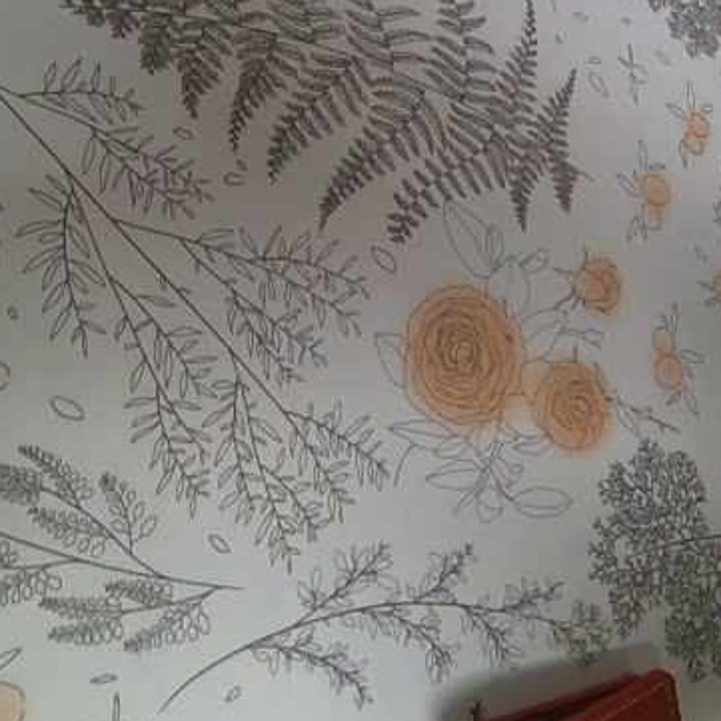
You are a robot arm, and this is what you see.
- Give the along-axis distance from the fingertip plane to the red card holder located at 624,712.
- around 66 millimetres
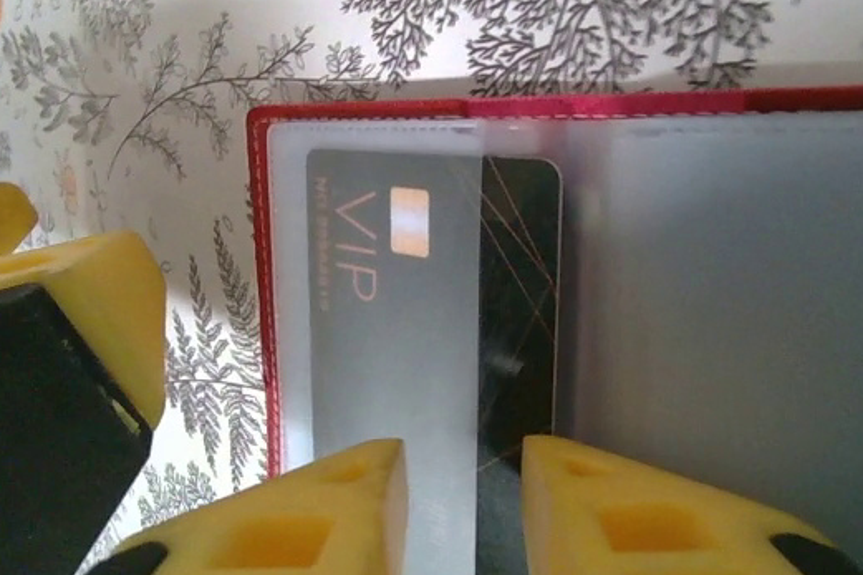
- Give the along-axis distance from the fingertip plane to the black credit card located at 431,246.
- around 31 millimetres
